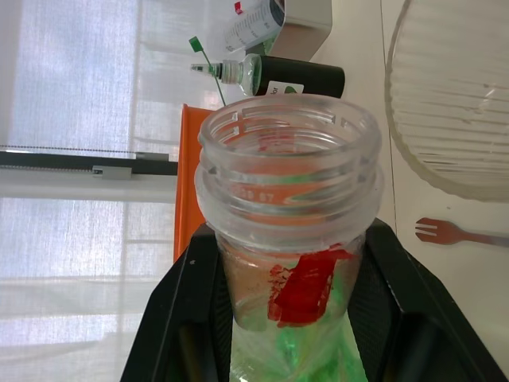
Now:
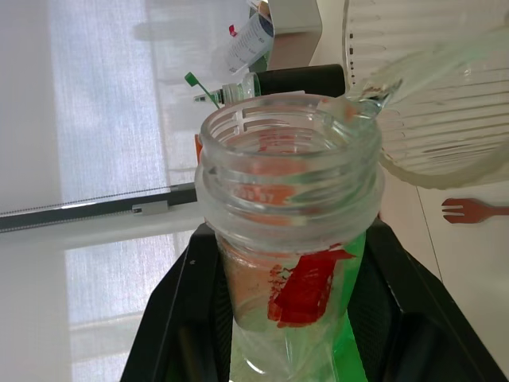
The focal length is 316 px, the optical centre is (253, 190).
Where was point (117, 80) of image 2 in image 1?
[99, 29]
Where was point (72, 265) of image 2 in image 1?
[13, 215]
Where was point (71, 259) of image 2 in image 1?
[14, 208]
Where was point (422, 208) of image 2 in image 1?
[396, 222]
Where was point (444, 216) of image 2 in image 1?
[417, 233]
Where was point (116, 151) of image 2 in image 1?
[85, 104]
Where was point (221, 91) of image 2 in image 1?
[221, 65]
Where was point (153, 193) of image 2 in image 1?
[117, 157]
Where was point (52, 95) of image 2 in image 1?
[21, 26]
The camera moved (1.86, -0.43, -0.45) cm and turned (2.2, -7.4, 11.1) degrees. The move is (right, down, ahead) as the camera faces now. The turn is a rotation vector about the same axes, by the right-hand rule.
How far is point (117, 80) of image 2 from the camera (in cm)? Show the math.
Match in image 1: (99, 29)
Lens distortion: small
Corrected for the turn = (99, 29) rotated by (-2.2, 7.4, -11.1) degrees = (124, 79)
Shift in x = 124 - 117 = 7 px, too small to triangulate
Depth by eye ~ 80.6 cm
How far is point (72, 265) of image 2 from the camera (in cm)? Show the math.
Match in image 1: (13, 215)
Lens distortion: small
Corrected for the turn = (13, 215) rotated by (-2.2, 7.4, -11.1) degrees = (80, 263)
Shift in x = 80 - 72 = 8 px, too small to triangulate
Depth by eye ~ 70.7 cm
